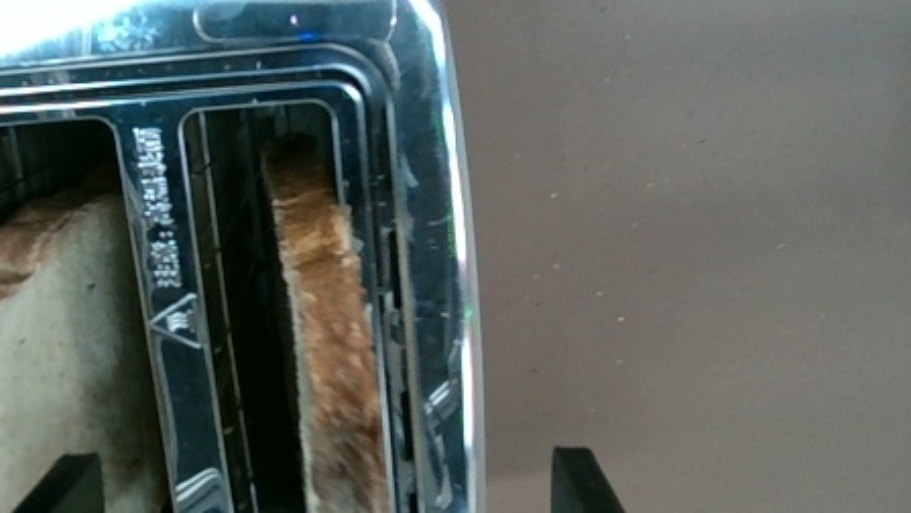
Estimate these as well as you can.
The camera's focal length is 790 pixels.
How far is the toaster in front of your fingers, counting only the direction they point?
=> 22 millimetres
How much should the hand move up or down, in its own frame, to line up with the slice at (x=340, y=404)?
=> 15 millimetres up
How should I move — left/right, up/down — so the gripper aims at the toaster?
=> 44 millimetres to the left, then 95 millimetres up
